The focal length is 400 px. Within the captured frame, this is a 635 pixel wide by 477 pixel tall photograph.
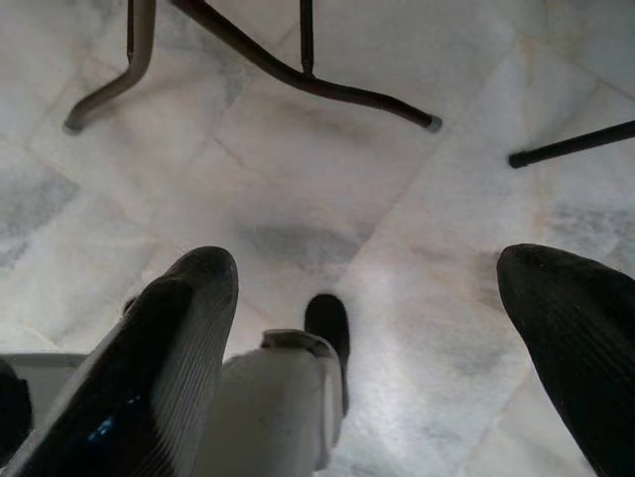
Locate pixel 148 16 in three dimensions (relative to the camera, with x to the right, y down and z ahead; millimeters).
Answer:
(-182, -228, 420)

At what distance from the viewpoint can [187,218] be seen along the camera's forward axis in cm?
67.7

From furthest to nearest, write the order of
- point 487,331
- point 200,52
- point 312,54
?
point 200,52 → point 487,331 → point 312,54

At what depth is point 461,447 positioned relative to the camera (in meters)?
0.608

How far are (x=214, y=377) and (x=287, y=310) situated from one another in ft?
1.880

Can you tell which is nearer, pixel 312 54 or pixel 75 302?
pixel 312 54

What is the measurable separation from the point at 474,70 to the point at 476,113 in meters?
0.076

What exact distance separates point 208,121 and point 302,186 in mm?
202

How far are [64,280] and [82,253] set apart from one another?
0.182 feet

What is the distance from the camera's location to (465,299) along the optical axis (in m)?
0.629

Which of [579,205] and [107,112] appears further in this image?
[107,112]

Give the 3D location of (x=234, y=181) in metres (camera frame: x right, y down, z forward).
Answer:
(-0.144, -0.086, 0.677)

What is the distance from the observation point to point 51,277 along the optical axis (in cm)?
68.6

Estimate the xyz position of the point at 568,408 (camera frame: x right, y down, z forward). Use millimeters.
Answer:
(46, 33, 74)

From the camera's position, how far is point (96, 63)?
73.0cm

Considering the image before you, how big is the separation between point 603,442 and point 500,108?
0.687 meters

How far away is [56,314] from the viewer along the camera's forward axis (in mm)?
678

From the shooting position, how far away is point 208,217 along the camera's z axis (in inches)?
26.54

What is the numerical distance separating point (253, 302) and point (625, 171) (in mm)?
636

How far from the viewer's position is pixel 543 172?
643 millimetres

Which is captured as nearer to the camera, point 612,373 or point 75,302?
point 612,373

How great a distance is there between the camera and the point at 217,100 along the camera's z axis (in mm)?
694

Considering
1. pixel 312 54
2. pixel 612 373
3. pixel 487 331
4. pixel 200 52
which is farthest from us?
pixel 200 52
